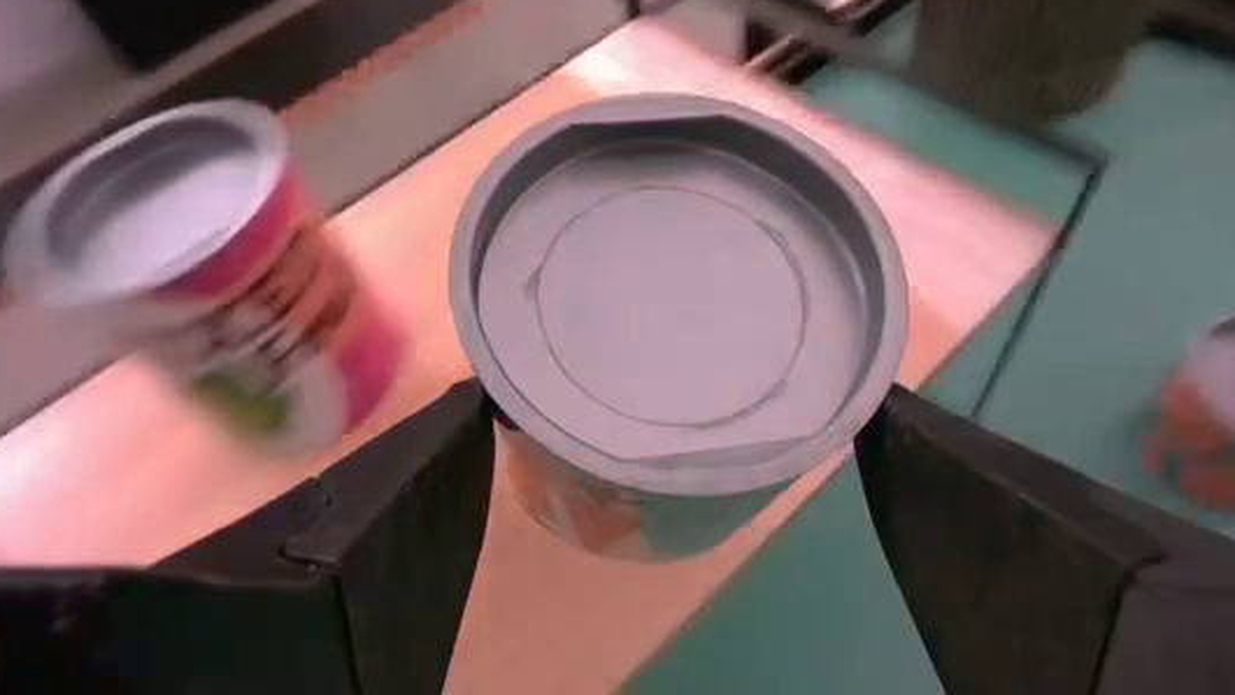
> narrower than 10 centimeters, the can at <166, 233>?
Yes
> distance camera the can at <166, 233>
18.0 centimeters
